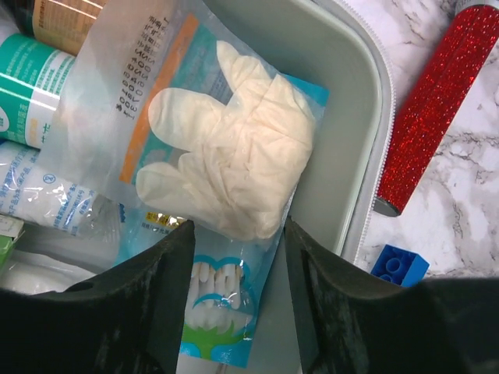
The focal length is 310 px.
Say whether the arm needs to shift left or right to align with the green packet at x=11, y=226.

left

